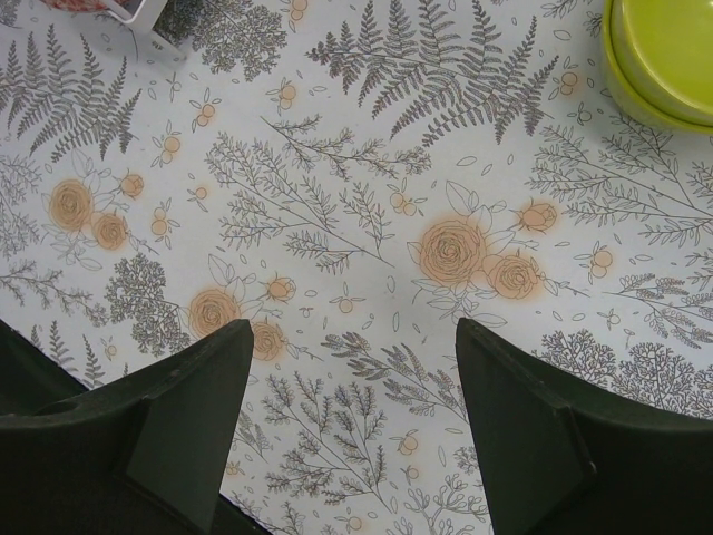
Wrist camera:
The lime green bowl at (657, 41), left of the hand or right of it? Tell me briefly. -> Looks like right.
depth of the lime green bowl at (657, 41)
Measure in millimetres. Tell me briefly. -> That's 220 mm.
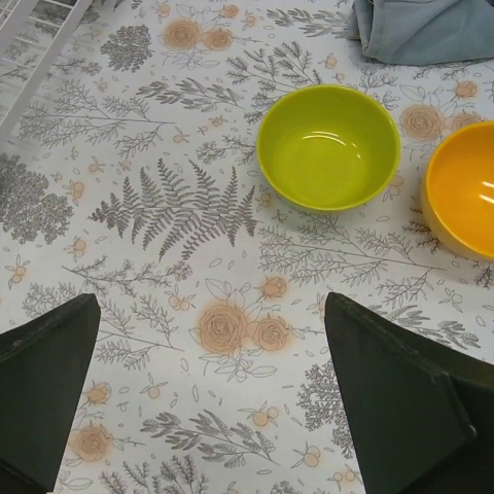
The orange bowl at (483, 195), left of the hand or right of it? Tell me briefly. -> Looks like right.
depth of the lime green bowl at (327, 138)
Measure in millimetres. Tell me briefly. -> That's 366 mm.
